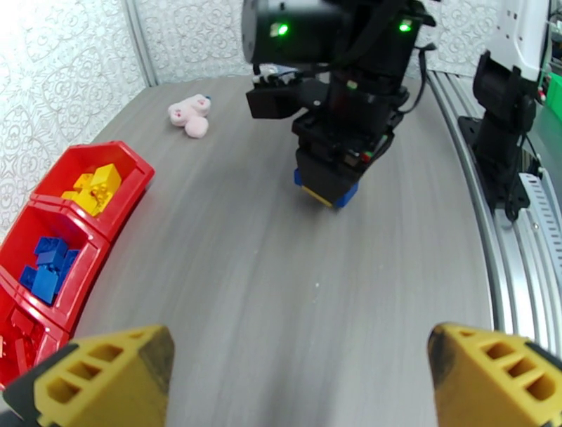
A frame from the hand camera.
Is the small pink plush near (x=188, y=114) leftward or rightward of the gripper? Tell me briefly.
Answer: Going by the photo, left.
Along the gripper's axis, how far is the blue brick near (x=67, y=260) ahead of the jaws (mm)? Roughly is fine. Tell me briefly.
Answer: Still 153 millimeters.
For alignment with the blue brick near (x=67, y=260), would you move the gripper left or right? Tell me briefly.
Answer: From what I can see, left.
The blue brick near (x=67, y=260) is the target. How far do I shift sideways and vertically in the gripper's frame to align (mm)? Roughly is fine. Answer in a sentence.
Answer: The gripper should go 285 millimeters left and 103 millimeters down.
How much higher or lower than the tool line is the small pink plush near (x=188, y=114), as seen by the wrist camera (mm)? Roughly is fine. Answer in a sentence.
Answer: Moving 10 millimeters up aligns it.
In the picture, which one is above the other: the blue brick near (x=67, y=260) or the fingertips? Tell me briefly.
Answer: The blue brick near (x=67, y=260) appears above the fingertips in the picture.
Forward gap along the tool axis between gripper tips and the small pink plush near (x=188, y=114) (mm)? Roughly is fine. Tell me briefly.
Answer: 407 millimeters from the fingertips.
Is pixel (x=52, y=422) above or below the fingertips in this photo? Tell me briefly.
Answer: In the photo, pixel (x=52, y=422) is below the fingertips.
